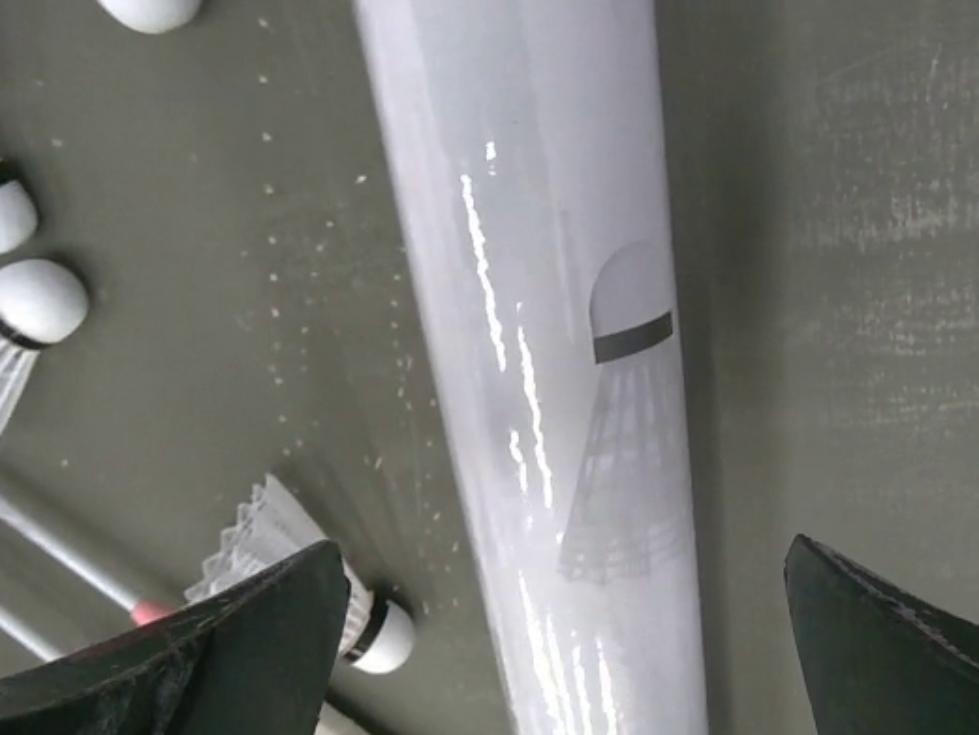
- How far ahead along the tool axis is the long white translucent tube at pixel (517, 100) from the TCP? [inches] Roughly is fine.
- 3 inches
- Distance of the shuttlecock at pixel (275, 527) from the gripper fingertips? [inches] Roughly is fine.
- 6 inches
